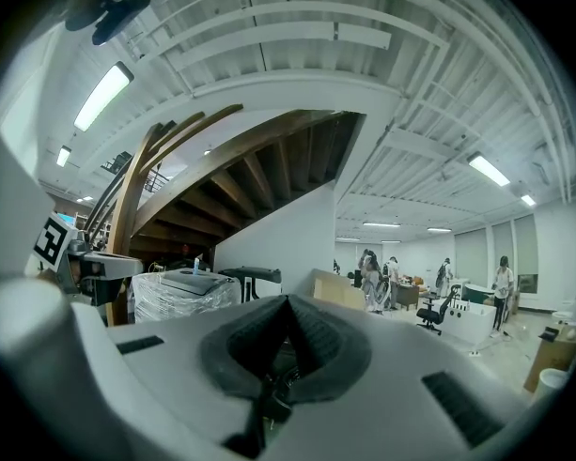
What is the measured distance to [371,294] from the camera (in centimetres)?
204.8

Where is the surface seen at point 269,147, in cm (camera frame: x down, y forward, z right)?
(-63.1, 97.8, -14.4)

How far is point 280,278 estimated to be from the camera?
5.218 feet

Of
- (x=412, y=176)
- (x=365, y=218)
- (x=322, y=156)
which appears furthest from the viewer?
(x=365, y=218)

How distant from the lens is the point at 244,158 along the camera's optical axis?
88.1 cm

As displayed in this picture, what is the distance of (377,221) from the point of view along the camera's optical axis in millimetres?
3676

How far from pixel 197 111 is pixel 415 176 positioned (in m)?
2.873

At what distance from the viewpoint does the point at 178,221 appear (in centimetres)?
107.6

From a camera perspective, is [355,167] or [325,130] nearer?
[325,130]

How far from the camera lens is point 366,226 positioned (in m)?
3.778

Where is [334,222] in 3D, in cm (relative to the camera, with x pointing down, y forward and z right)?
(-12.5, 204.3, 68.7)

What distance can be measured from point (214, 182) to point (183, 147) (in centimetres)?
59.3

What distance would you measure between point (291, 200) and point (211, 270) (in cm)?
162.7

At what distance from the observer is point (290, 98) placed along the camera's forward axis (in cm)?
76.2

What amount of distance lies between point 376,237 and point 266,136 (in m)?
4.648

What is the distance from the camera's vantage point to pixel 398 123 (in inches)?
29.93

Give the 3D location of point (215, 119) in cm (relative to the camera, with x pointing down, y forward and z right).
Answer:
(-82.9, 82.3, -54.4)

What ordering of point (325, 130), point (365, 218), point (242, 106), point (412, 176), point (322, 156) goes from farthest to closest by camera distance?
point (365, 218), point (412, 176), point (322, 156), point (325, 130), point (242, 106)

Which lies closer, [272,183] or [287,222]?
[272,183]

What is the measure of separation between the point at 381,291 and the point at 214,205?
2.766 meters

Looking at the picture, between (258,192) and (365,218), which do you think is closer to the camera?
(258,192)

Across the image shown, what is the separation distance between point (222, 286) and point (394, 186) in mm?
2831

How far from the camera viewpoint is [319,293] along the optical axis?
4.146ft
